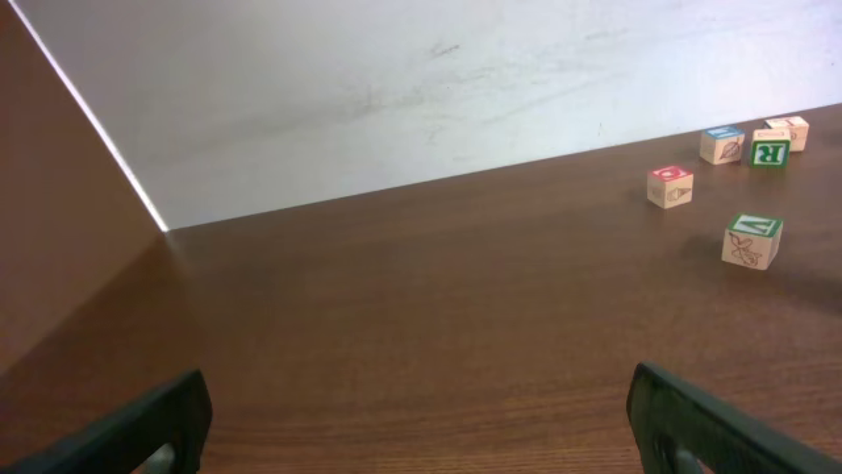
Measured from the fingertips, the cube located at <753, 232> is 34 cm away.
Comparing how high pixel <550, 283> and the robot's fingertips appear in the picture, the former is higher.
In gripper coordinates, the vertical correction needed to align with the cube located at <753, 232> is 7 cm down.
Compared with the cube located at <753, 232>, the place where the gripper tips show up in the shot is lower.
